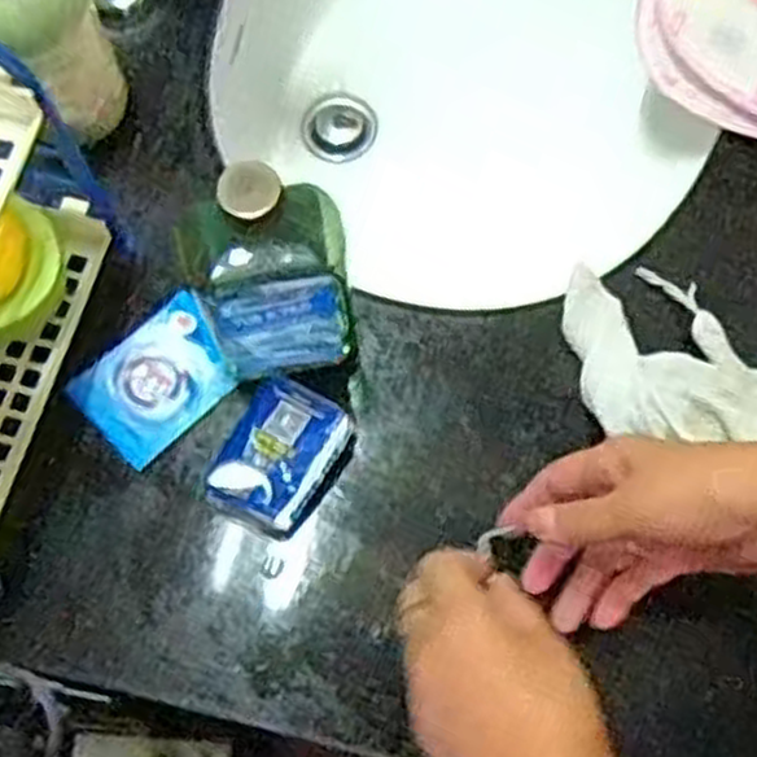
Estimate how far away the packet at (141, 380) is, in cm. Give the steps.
Opposite edges: (92, 425), (213, 325)
Physical size ≈ 9.2 cm
Apparent size = √((213 − 92)² + (425 − 325)²) = 157 px
Focal length ≈ 1020 px
Distance from the camera = focal length × physical size / apparent size = 1020 × 9.2 / 157 = 59.8 cm
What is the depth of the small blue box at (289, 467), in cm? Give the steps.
Opposite edges: (320, 393), (244, 522)
Physical size ≈ 8.5 cm
Apparent size = √((320 − 244)² + (522 − 393)²) = 150 px
Distance from the camera = focal length × physical size / apparent size = 1020 × 8.5 / 150 = 57.8 cm
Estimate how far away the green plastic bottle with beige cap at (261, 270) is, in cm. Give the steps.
Opposite edges: (255, 160), (255, 379)
Physical size ≈ 11.4 cm
Apparent size = 379 − 160 = 219 px
Distance from the camera = focal length × physical size / apparent size = 1020 × 11.4 / 219 = 53.1 cm
